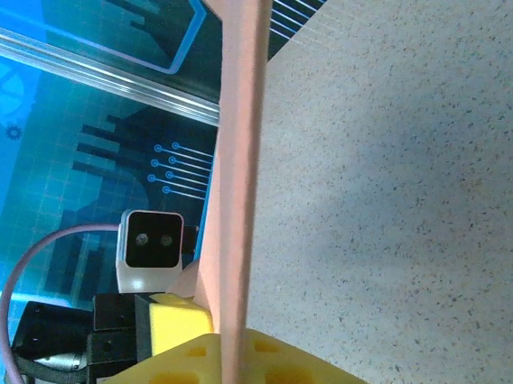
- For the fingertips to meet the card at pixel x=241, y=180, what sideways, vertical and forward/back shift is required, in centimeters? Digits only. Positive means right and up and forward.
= (0.1, 5.3, -1.5)
